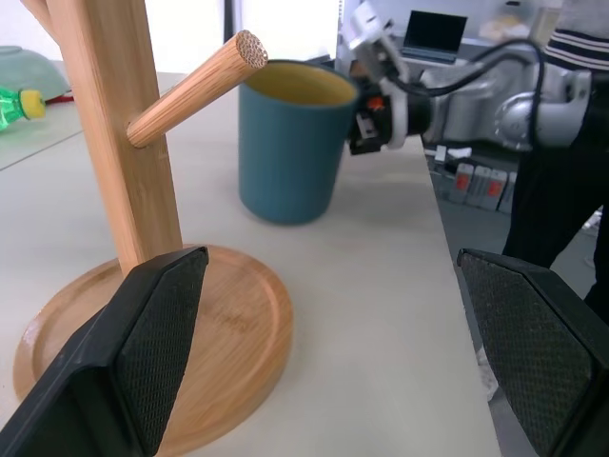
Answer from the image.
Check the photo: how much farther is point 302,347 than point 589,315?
about 13.4 centimeters
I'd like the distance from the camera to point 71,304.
about 20.1 centimeters
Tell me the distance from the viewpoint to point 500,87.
about 30.6 centimeters
